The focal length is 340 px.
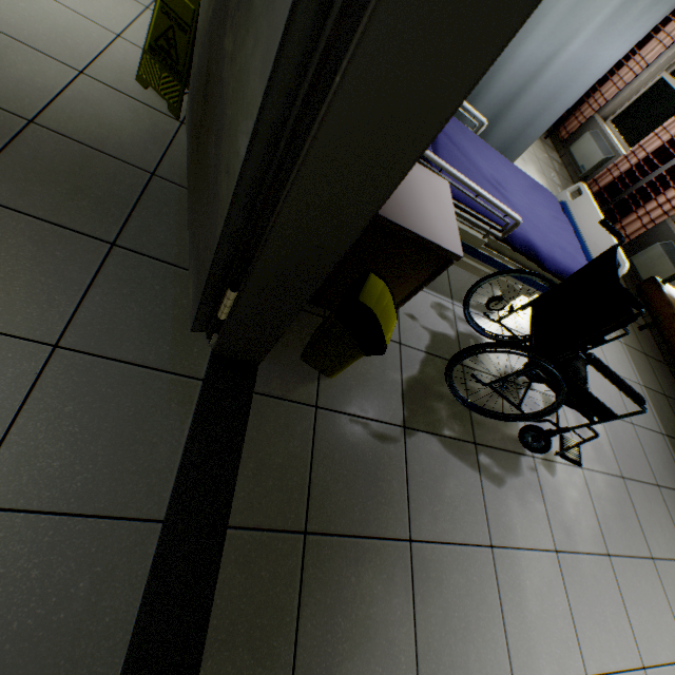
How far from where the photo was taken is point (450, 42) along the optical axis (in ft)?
1.67

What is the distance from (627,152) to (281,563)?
6907mm

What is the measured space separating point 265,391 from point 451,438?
107cm

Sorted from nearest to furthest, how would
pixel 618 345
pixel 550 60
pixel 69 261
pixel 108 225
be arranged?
pixel 69 261
pixel 108 225
pixel 550 60
pixel 618 345

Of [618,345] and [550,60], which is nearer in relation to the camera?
[550,60]

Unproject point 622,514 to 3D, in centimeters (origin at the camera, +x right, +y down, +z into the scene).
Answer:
(194, 120, 229)

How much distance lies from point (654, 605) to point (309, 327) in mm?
2665

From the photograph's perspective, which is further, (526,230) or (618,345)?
(618,345)

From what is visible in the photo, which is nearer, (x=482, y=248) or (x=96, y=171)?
(x=96, y=171)

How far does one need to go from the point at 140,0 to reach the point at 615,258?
335cm

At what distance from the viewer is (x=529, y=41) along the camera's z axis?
244 cm

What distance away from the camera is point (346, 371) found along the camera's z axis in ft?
5.64

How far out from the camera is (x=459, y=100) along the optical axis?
0.57 metres

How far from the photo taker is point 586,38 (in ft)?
7.88

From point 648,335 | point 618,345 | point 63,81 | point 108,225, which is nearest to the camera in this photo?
point 108,225

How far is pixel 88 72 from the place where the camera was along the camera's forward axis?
1.79 metres

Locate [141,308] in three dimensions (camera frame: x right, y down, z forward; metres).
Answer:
(-0.79, -0.12, 1.37)

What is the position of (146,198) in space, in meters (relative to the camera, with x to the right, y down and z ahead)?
(-0.91, -0.66, 1.61)

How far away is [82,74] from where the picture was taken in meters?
1.77

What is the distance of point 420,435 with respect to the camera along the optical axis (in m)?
1.76

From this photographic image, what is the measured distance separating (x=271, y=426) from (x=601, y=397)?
9.68 ft

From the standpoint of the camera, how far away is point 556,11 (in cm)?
229

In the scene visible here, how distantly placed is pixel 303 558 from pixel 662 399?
165 inches
